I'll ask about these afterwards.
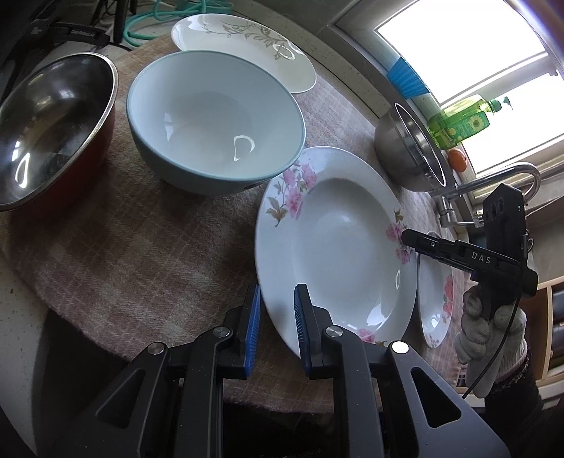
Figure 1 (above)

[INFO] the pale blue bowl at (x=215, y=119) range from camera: 13 centimetres
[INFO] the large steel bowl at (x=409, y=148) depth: 22 centimetres
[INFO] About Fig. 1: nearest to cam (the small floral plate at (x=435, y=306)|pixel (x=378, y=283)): pixel (x=378, y=283)
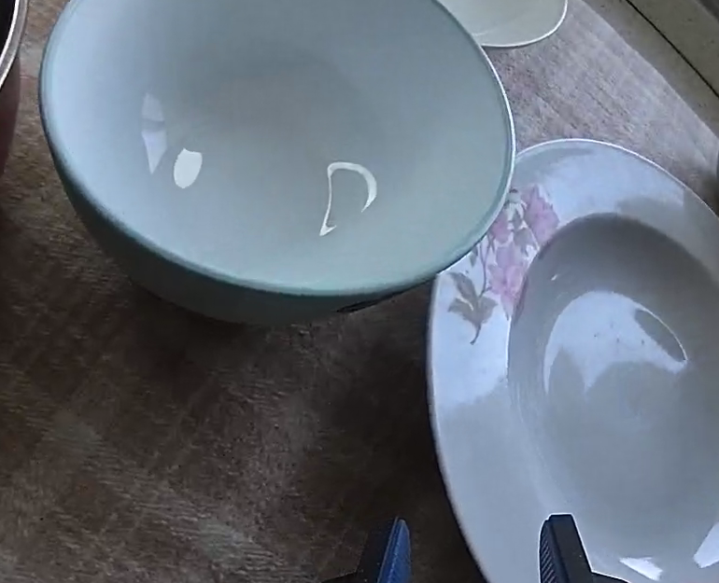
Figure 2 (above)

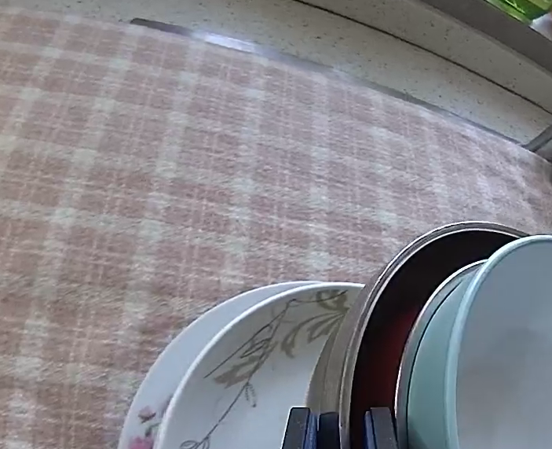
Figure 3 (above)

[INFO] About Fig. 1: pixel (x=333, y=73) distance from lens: 38 centimetres
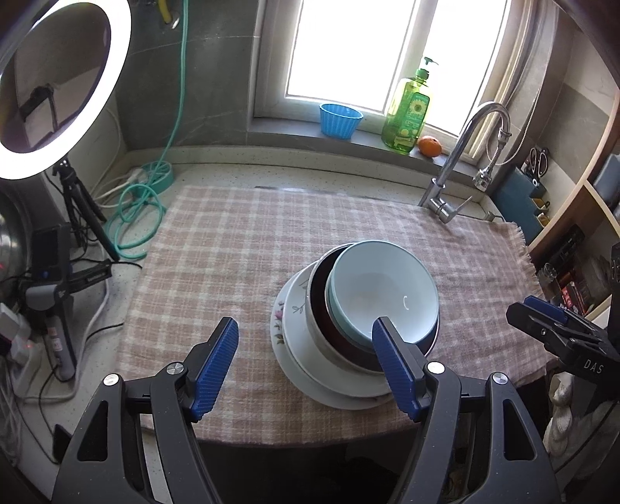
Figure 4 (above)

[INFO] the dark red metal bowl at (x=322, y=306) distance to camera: 20 centimetres
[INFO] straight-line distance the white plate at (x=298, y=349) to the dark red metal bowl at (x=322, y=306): 6 centimetres
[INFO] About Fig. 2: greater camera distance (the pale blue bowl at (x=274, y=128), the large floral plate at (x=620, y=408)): the large floral plate
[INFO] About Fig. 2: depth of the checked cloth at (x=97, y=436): 13 centimetres
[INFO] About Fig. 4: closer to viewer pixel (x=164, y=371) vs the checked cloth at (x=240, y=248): pixel (x=164, y=371)
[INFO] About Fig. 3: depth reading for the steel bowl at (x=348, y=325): 13 centimetres
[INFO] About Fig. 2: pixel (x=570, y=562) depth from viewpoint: 9 centimetres
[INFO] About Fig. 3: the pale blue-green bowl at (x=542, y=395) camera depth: 14 centimetres
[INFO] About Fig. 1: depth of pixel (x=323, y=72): 36 centimetres
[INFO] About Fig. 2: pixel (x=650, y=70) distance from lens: 32 centimetres
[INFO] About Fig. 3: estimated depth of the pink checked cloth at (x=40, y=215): 23 centimetres
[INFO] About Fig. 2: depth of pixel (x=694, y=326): 20 centimetres
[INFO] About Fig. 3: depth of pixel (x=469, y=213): 34 centimetres
